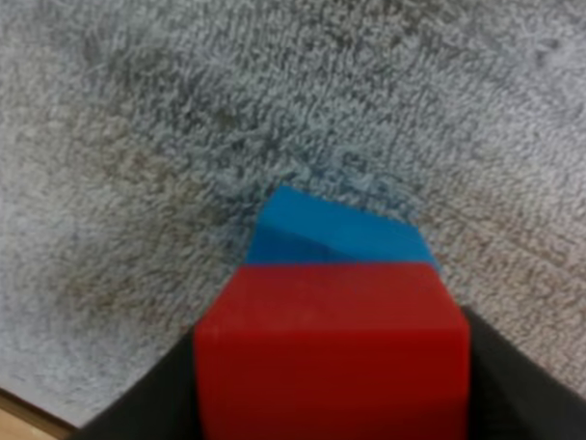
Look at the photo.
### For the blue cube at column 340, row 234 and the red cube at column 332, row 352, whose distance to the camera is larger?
blue cube

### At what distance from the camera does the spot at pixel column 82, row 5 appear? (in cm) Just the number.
14.8

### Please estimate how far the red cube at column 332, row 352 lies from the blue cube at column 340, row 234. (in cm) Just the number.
4.3

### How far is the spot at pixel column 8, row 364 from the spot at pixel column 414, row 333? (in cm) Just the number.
13.6

